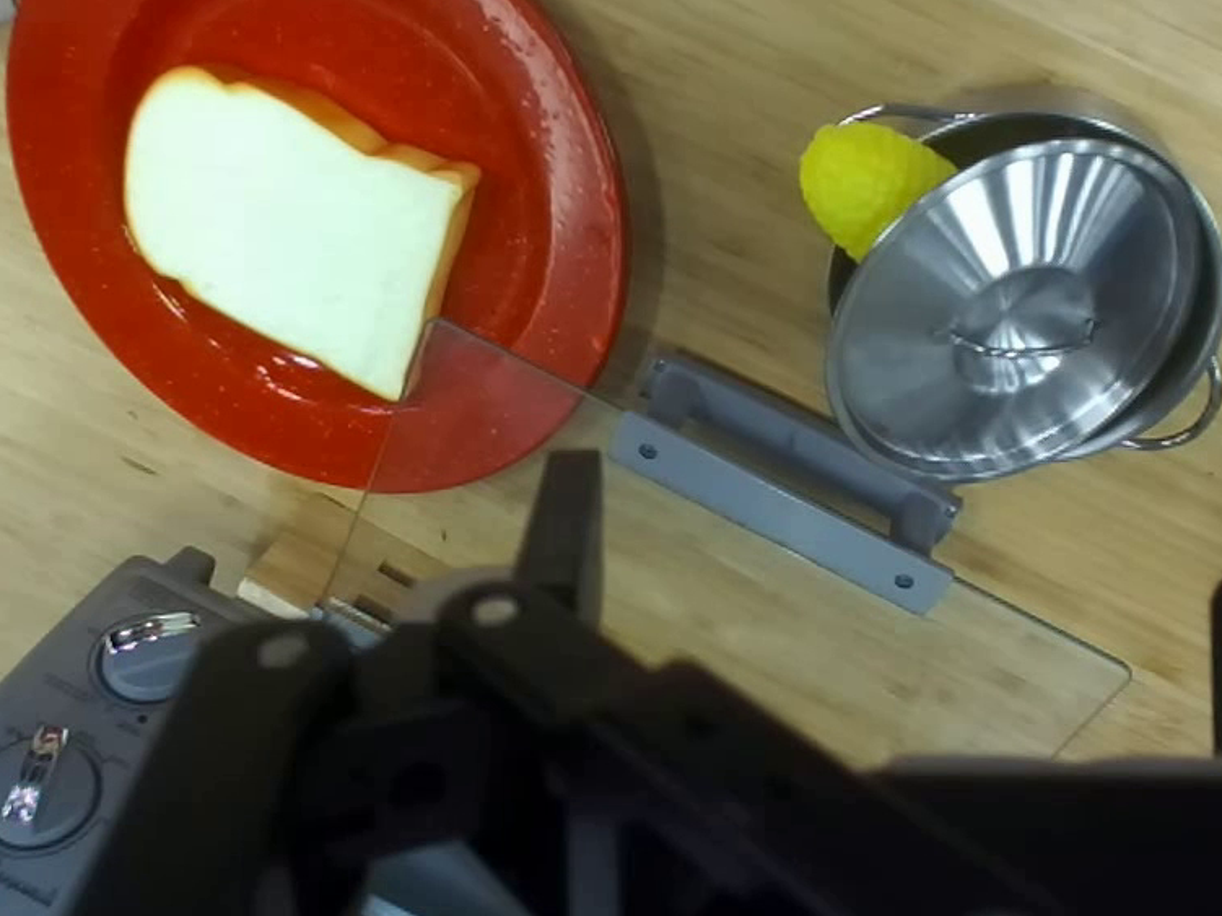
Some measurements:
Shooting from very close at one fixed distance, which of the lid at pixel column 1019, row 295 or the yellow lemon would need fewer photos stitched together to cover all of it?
the yellow lemon

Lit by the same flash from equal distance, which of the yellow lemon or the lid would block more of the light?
the lid

